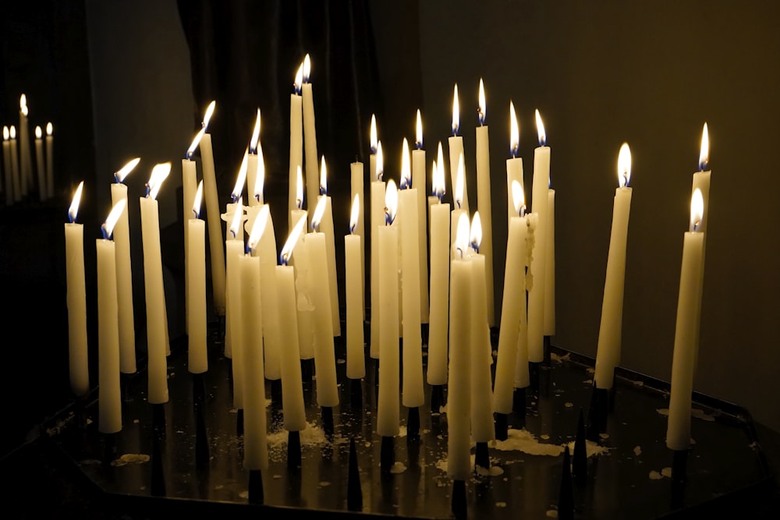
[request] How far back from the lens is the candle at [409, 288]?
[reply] 1.086 meters
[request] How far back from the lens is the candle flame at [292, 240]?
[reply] 1.043 meters
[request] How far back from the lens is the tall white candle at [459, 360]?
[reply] 0.962 meters
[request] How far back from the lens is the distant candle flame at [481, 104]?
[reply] 1.295 meters
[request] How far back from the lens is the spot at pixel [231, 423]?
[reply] 1.148 meters
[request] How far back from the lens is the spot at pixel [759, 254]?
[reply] 1.390 meters
